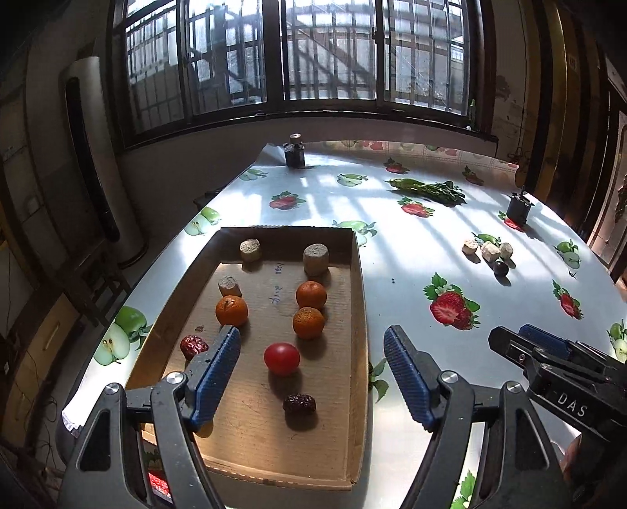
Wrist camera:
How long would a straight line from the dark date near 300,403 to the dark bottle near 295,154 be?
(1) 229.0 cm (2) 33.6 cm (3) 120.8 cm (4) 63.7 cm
(4)
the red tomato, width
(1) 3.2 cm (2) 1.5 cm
(1)
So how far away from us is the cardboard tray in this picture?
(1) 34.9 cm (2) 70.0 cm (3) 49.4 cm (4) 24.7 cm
(4)
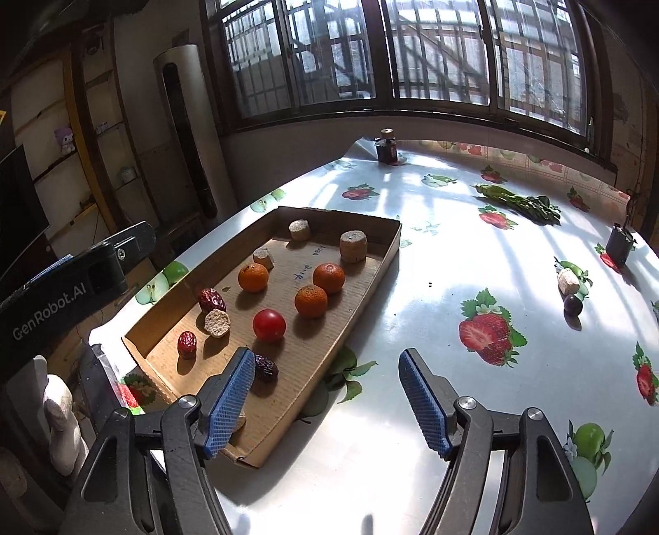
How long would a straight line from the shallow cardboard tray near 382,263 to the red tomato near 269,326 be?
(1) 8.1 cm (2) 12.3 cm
(2)
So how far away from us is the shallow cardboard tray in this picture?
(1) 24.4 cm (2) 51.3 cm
(1)
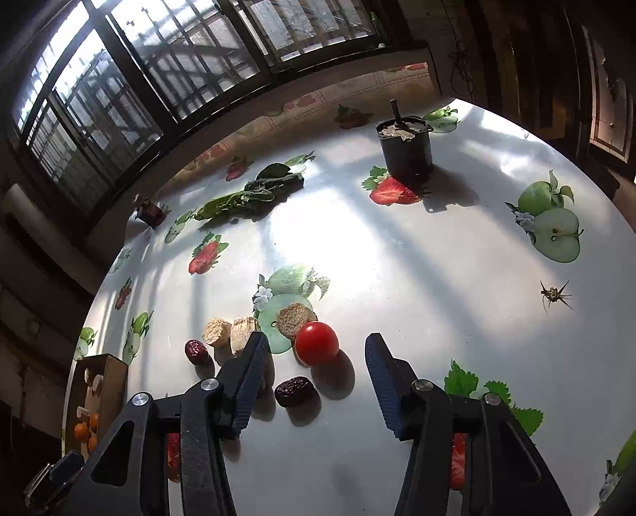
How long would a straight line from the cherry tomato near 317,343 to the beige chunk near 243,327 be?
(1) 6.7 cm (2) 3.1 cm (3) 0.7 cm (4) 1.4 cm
(1)
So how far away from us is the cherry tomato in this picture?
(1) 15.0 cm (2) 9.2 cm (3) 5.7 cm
(1)
